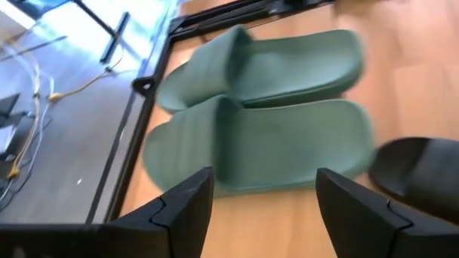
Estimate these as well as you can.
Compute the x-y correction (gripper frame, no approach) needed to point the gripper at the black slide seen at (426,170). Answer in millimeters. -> 202 to the right, 75 down
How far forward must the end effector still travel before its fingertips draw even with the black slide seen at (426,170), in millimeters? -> 155
